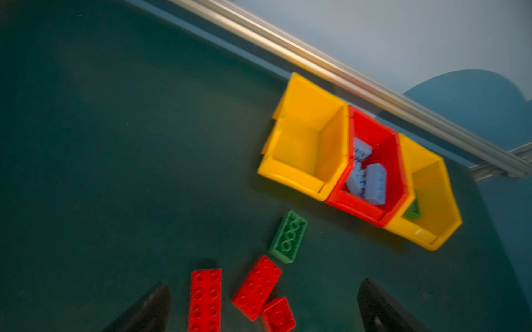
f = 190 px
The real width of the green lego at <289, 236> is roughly 4 cm.
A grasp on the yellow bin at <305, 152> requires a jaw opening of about 12 cm.
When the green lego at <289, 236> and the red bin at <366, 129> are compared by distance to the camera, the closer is the green lego.
